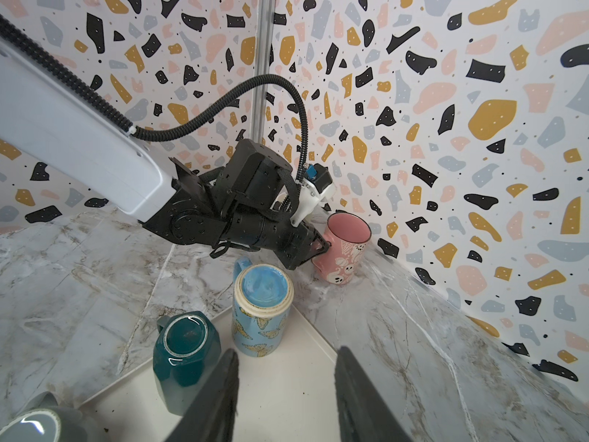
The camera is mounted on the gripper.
Question: Pick the pink mug at column 338, row 263 as your reference: is the teal mug at column 188, row 347 to the left or to the right in the frame?
Answer: left

Question: Horizontally, is the gripper to the left or right of the light blue mug at column 262, row 283 in the frame?
Answer: right

Question: Tell me the move, in the camera's own directions (left/right, up/down, forward/back), that brings the cream plastic tray at column 286, row 406 to where the pink mug at column 338, row 263 is.
Answer: 98 mm to the right, 162 mm up and 134 mm forward

Question: Determine whether a 390 mm forward translation of the gripper moves the fingertips beyond the point level with the light blue mug at column 262, row 283. True or false?
Answer: true

Question: For the pink mug at column 338, row 263 to reach the teal mug at column 188, row 347, which depth direction relative to the camera is needed: farther or closer?
Answer: closer

